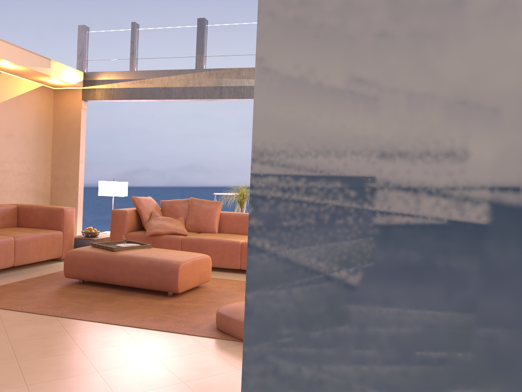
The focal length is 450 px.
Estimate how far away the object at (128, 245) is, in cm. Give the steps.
Edges: (116, 245), (140, 245)
Actual size ≈ 24.8 cm
Size in pixels = 140 − 116 = 24 px
Distance from the camera = focal length × actual size ÷ size in pixels = 450 × 24.8 ÷ 24 = 465.0 cm
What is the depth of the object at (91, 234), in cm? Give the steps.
Edges: (81, 233), (99, 234)
Actual size ≈ 23.5 cm
Size in pixels = √((99 − 81)² + (234 − 233)²) = 18 px
Distance from the camera = focal length × actual size ÷ size in pixels = 450 × 23.5 ÷ 18 = 587.5 cm
